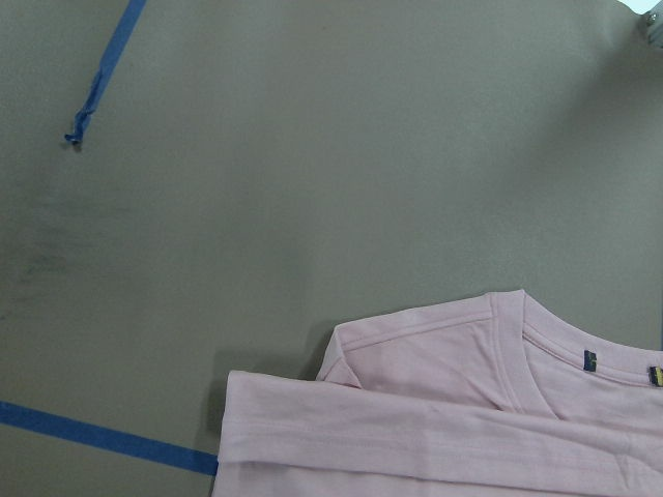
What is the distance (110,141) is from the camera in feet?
0.946

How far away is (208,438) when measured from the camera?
0.256 meters

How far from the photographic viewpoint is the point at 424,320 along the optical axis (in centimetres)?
29.3

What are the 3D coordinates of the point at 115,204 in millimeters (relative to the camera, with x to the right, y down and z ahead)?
(-125, -27, 279)

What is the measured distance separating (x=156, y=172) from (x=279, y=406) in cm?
15.4

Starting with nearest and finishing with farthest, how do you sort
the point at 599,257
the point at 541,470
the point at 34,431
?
the point at 34,431 → the point at 541,470 → the point at 599,257

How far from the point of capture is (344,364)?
275mm

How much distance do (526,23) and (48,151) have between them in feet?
1.148

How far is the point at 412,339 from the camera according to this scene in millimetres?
288

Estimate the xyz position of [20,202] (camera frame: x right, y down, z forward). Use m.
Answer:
(-0.175, -0.028, 0.270)

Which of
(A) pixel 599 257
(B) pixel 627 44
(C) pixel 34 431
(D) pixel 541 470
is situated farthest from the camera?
(B) pixel 627 44

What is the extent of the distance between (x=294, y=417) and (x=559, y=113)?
285 mm

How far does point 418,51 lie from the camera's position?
34.7cm

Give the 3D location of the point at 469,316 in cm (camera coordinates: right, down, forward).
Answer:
(8.5, 4.0, 29.8)

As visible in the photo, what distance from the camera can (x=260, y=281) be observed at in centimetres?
28.3

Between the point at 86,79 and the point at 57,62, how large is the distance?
21mm

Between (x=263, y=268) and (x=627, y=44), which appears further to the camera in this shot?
(x=627, y=44)

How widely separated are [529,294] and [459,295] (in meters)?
0.048

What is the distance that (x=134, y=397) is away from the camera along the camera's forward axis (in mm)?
254

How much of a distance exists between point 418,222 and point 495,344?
0.294 feet

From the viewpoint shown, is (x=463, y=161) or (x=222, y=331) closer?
(x=222, y=331)

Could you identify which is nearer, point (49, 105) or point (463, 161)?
point (49, 105)

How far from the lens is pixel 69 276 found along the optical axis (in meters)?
0.264
